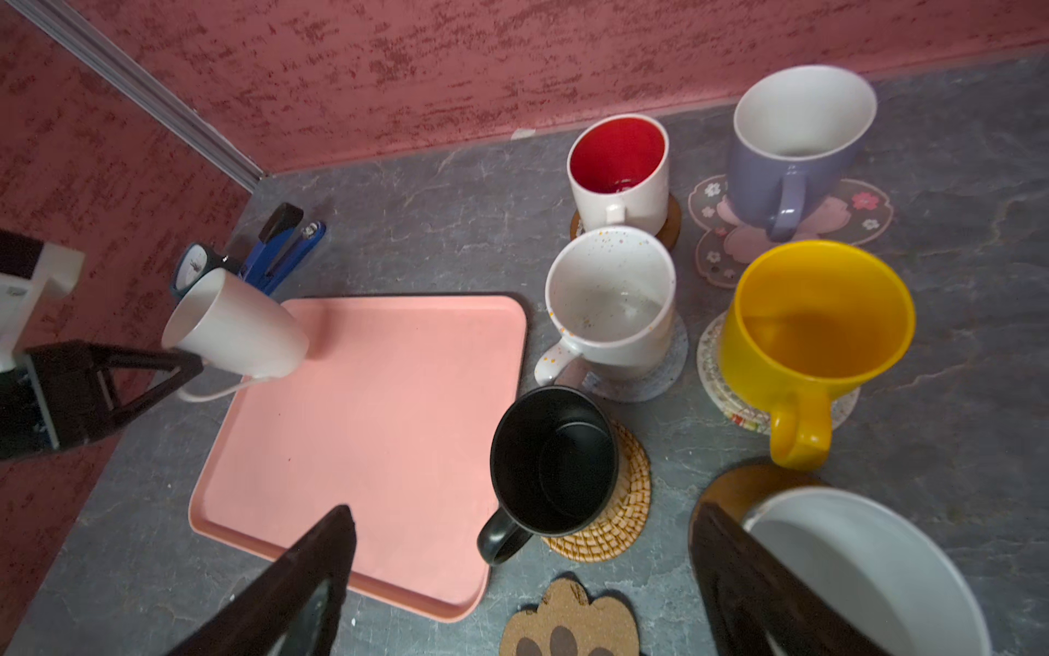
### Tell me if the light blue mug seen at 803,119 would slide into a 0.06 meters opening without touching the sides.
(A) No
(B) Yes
(A)

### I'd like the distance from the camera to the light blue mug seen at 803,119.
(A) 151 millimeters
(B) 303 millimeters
(B)

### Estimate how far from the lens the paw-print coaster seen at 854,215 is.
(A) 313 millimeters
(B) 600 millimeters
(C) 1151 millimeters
(A)

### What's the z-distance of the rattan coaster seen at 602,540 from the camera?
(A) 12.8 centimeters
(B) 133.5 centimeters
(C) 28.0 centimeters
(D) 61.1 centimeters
(C)

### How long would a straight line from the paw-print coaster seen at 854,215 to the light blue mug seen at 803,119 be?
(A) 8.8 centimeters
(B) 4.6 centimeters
(A)

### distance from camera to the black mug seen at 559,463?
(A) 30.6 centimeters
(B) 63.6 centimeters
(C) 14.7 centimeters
(A)

